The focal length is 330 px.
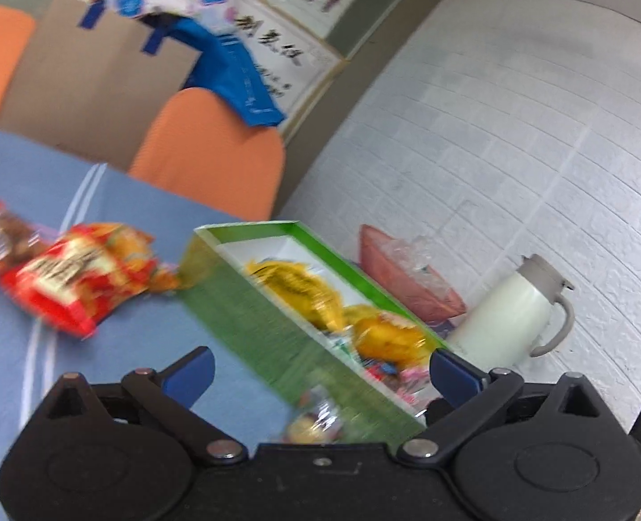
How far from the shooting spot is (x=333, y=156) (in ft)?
3.671

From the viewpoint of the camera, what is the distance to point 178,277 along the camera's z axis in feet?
0.895

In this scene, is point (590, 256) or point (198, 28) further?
point (198, 28)

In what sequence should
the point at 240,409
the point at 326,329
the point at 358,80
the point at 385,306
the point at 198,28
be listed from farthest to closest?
the point at 358,80 > the point at 198,28 > the point at 385,306 > the point at 326,329 > the point at 240,409

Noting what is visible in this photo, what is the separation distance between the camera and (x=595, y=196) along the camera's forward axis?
0.494 metres

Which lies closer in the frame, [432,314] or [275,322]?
[275,322]

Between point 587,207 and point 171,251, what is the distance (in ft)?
2.367

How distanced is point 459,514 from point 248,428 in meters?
0.197

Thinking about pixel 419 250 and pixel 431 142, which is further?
pixel 431 142

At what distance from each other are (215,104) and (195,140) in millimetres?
93

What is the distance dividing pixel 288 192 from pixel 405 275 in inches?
32.29

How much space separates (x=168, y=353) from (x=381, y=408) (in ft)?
0.529

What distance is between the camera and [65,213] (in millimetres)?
255

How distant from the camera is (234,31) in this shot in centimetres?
72.0

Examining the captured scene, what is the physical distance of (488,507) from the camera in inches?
1.52

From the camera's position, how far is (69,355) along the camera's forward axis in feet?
0.517

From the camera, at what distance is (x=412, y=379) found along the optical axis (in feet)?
1.014

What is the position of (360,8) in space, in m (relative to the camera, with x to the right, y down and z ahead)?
(0.133, -0.853, 0.883)

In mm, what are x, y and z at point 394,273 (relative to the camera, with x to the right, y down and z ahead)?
(114, 19, 511)

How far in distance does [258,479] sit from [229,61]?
76.6 centimetres

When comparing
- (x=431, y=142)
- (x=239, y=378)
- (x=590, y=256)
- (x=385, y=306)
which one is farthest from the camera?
(x=431, y=142)

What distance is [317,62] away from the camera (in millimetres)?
956

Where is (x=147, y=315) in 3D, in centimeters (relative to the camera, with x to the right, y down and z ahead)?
(-13.7, 4.2, 23.6)
